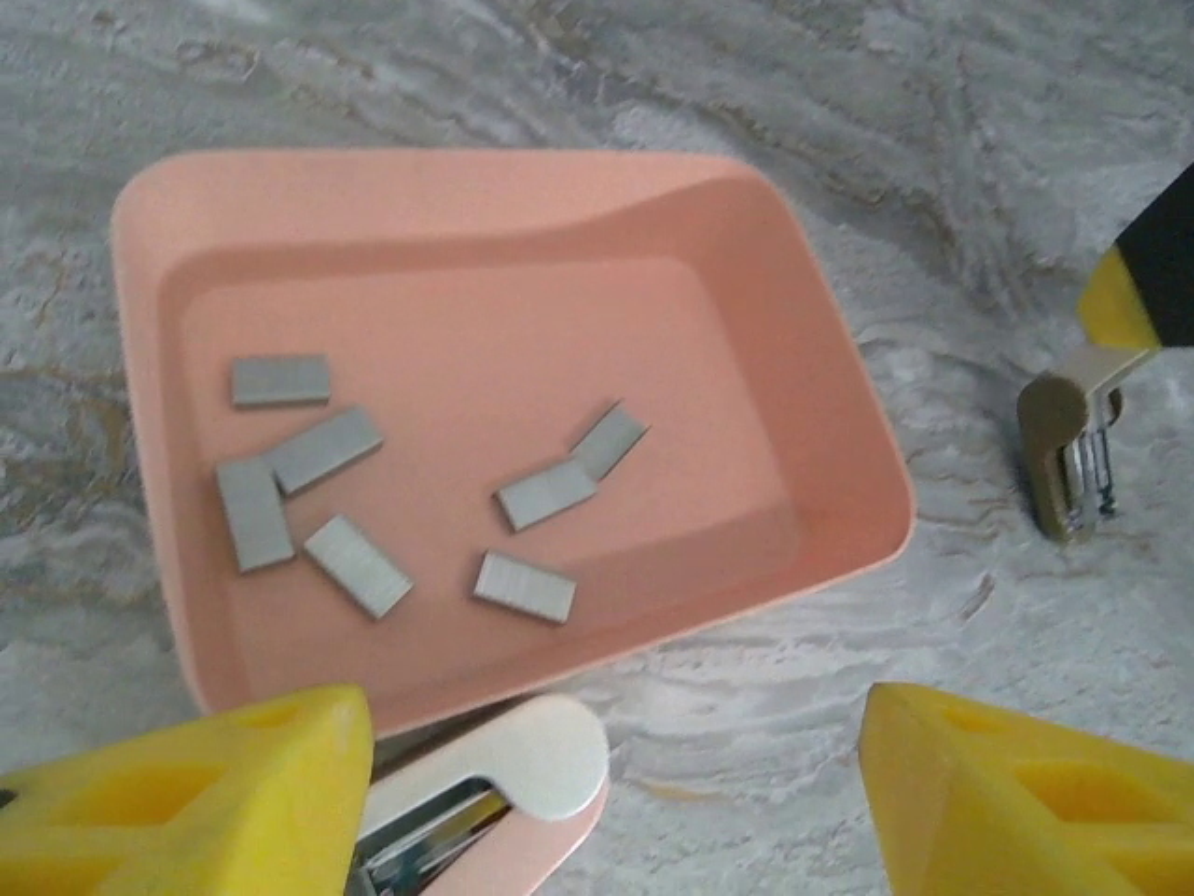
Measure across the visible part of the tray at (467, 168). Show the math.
True size: about 18.3 cm
Edges: (142, 468), (855, 349)
Apparent size = sqrt((855 - 142)^2 + (468 - 349)^2) = 723 px
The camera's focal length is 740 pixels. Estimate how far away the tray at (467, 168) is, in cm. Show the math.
Depth = focal length * true size / apparent size = 740 * 18.3 / 723 = 18.7 cm
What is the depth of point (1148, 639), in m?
0.284
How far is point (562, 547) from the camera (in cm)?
20.4
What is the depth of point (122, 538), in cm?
16.7
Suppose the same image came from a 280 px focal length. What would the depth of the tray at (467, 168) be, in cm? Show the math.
Depth = focal length * true size / apparent size = 280 * 18.3 / 723 = 7.1 cm
